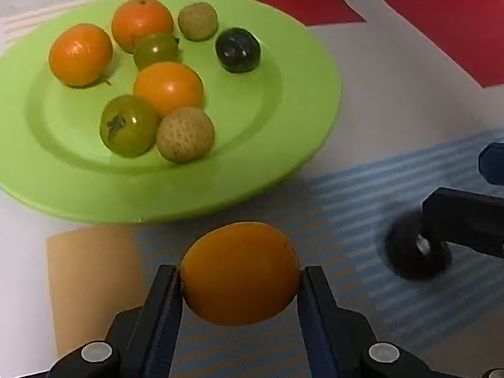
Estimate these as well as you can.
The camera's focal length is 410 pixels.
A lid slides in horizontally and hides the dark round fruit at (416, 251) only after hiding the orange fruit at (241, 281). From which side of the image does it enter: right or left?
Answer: Left.
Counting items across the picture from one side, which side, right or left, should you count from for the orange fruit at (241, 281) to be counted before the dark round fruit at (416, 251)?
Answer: Left.
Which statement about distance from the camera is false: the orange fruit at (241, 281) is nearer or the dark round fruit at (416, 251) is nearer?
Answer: The dark round fruit is nearer.
